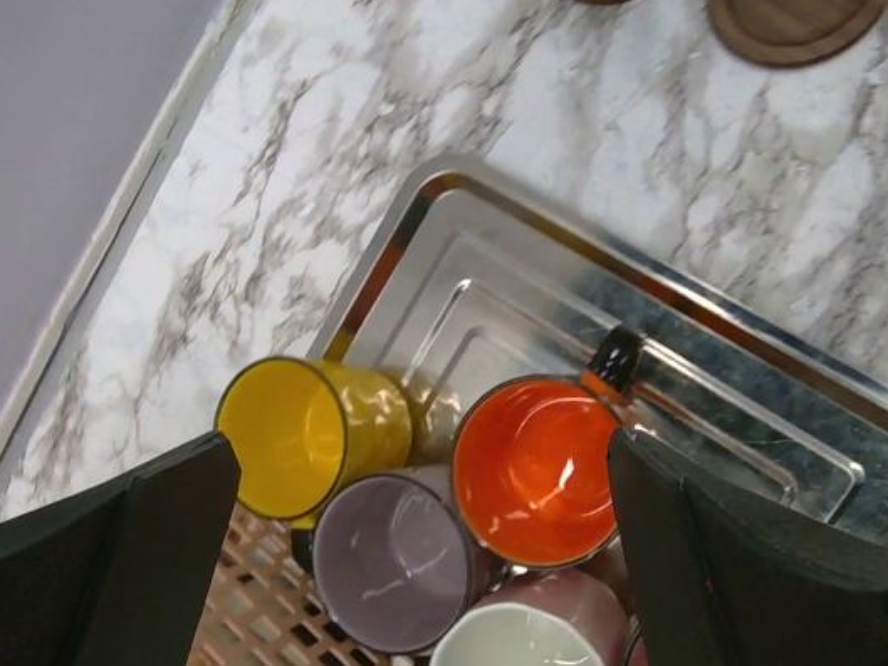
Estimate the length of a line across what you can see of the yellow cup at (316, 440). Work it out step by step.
Real size ~ 8.3 cm
Endpoints: (262, 360), (346, 484)
Apparent size = sqrt((346 - 262)**2 + (484 - 360)**2) = 150 px
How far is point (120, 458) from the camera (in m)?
0.507
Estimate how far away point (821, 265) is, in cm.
34.0
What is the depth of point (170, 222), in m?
0.502
